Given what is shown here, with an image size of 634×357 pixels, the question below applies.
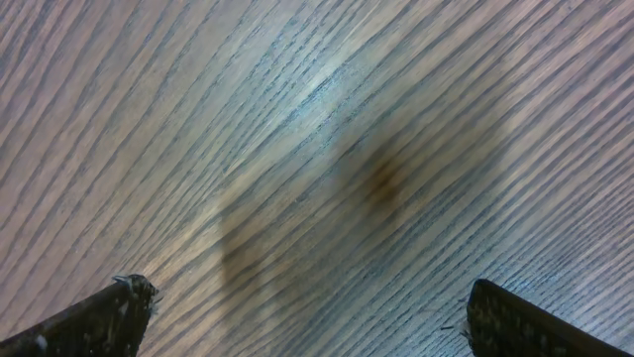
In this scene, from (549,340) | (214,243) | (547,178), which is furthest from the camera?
(214,243)

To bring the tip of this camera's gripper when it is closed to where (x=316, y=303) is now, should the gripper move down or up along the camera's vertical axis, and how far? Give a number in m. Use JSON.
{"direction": "down", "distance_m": 0.023}

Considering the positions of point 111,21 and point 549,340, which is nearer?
point 549,340

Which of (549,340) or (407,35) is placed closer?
(549,340)

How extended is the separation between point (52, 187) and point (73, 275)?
46mm

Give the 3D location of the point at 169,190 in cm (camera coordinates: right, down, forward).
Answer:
(-6.8, 0.6, 15.1)

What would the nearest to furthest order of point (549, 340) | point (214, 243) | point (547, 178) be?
point (549, 340) < point (547, 178) < point (214, 243)

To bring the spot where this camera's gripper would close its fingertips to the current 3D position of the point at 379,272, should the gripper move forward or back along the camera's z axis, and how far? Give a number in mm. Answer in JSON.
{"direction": "forward", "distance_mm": 45}

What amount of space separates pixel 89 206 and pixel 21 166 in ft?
0.139

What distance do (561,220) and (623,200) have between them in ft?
0.075

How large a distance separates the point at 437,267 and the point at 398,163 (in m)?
0.047

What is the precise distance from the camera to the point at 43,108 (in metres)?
0.156

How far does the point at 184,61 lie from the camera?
14.3 centimetres

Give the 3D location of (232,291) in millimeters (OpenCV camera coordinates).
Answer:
(-39, 54, 151)

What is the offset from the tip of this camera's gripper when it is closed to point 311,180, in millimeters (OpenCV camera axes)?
(-1, -33, 45)

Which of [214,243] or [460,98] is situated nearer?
[460,98]

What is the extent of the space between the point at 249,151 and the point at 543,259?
0.131 m

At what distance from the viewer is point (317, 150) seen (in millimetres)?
138

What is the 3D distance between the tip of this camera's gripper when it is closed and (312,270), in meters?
0.050

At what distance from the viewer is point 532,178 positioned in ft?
0.417

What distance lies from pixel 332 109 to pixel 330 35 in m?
0.030

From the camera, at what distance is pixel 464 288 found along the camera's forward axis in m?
0.136

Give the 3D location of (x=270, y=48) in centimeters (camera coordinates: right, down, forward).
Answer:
(-1.8, -5.5, 13.7)

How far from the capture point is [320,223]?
5.58 inches

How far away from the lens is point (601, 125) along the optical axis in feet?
0.398

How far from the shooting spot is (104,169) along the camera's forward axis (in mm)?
154

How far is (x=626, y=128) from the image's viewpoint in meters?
0.120
